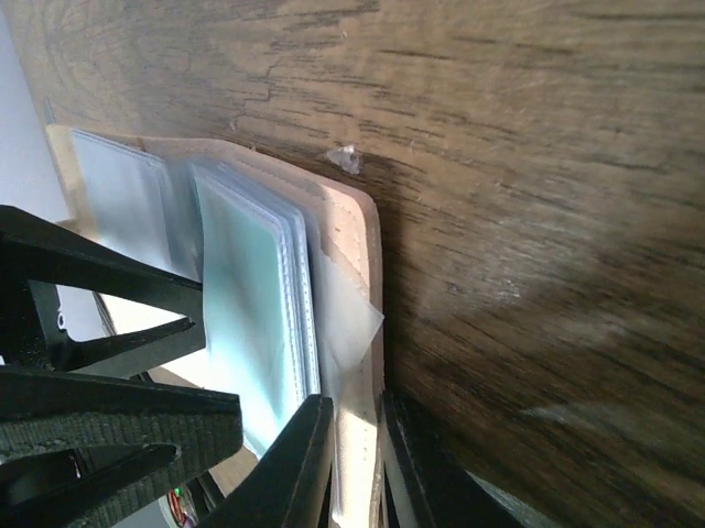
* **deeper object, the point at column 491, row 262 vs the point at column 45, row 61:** The point at column 45, row 61.
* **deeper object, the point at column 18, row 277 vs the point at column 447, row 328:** The point at column 18, row 277.
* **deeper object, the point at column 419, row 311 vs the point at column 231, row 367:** The point at column 231, row 367.
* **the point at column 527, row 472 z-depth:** 7.2 cm.
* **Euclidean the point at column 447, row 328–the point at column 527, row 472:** 2.7 cm.
